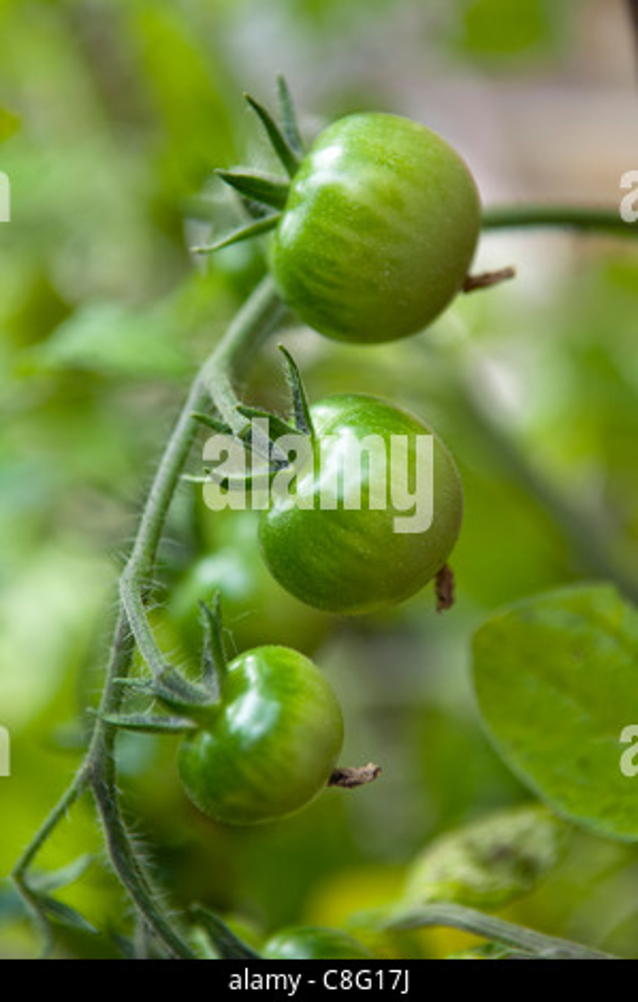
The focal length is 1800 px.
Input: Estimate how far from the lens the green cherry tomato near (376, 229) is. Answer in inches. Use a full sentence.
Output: Along the camera's viewing axis, the green cherry tomato near (376, 229) is 9.1 inches out.
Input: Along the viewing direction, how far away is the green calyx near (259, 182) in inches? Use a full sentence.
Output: The estimated depth of the green calyx near (259, 182) from the camera is 9.3 inches.
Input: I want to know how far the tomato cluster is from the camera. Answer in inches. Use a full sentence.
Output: The tomato cluster has a depth from the camera of 8.6 inches.
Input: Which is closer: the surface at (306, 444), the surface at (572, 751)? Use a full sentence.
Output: Between the surface at (306, 444) and the surface at (572, 751), the lens is nearest to the surface at (306, 444).
